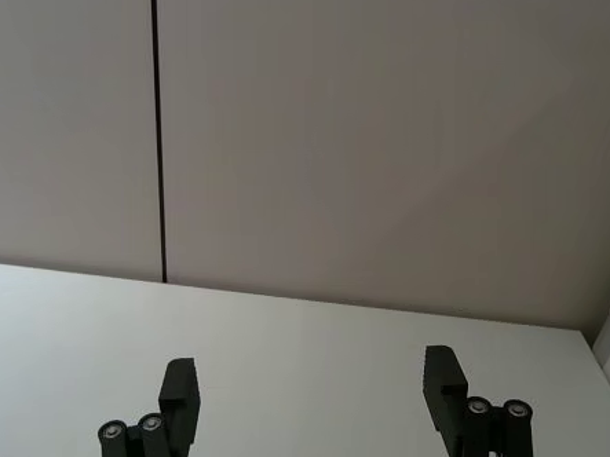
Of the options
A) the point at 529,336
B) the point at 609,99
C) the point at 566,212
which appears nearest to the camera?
the point at 609,99

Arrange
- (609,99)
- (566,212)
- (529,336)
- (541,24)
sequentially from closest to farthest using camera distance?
(541,24) → (609,99) → (566,212) → (529,336)

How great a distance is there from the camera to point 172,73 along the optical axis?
441mm

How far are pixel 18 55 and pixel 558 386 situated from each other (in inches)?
21.40

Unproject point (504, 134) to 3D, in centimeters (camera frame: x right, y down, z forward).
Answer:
(16.6, -7.8, 45.2)

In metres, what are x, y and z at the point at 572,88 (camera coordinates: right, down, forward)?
(0.210, -0.110, 0.429)

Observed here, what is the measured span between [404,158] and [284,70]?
127 mm

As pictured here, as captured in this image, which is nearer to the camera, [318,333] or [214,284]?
[318,333]

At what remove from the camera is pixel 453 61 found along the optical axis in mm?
424

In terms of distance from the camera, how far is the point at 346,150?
469 mm

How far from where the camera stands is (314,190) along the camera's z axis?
1.613 ft

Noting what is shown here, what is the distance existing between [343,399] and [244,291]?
6.49 inches

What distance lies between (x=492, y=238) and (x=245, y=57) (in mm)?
276

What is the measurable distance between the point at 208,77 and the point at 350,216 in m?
0.176

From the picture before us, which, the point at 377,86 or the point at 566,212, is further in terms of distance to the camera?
the point at 566,212

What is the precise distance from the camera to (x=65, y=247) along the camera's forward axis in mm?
539

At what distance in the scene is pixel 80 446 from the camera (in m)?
0.382

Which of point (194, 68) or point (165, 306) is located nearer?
point (194, 68)

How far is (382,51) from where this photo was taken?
16.65 inches

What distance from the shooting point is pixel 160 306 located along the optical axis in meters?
0.516

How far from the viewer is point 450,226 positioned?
1.649 ft

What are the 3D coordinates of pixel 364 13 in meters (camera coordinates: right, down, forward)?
(0.044, -0.162, 0.409)

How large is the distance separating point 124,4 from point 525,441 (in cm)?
40.7
